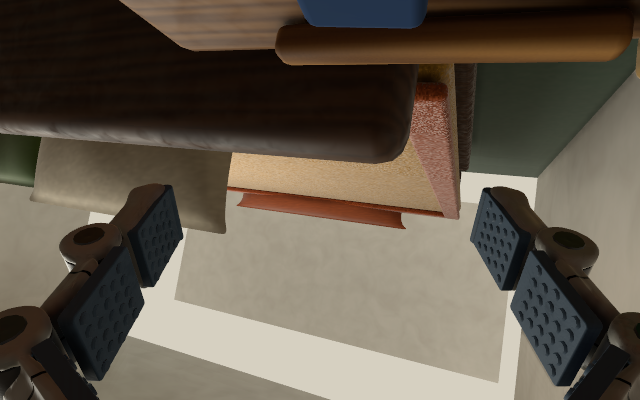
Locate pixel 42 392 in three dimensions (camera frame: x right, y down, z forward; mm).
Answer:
(-49, 34, 69)

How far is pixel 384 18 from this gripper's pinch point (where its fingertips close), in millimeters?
89

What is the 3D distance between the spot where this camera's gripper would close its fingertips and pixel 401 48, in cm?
16.0

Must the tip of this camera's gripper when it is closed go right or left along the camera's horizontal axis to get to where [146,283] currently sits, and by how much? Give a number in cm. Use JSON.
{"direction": "left", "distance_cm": 5.6}

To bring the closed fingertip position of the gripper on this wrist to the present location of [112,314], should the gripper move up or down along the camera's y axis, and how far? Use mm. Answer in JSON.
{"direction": "down", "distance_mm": 25}

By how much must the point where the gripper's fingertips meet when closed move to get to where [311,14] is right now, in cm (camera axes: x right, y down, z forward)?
(-0.6, -8.6, 3.1)

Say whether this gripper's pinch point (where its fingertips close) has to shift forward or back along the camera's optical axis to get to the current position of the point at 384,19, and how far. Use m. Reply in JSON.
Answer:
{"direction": "forward", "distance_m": 0.026}

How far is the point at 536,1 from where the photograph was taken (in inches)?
8.71

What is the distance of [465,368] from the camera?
609.2cm

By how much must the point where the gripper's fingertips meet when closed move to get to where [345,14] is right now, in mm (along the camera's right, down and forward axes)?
(8, -84, 27)

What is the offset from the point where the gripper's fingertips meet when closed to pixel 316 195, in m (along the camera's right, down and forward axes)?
(-0.032, -0.042, 3.100)

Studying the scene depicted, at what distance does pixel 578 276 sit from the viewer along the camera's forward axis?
0.313ft

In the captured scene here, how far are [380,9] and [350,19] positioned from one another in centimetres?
1.6

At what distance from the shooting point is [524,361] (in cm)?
344.4

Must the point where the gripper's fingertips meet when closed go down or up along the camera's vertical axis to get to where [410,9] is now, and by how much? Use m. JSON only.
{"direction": "up", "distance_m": 0.081}

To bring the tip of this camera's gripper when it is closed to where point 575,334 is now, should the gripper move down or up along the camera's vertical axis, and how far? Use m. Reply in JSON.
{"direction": "down", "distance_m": 0.026}

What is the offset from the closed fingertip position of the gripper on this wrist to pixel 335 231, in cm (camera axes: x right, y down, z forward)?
(28.1, 57.2, 699.6)

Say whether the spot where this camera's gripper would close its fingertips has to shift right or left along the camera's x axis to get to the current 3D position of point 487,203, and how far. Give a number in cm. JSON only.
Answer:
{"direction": "right", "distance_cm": 5.3}

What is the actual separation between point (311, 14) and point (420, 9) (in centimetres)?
4.7
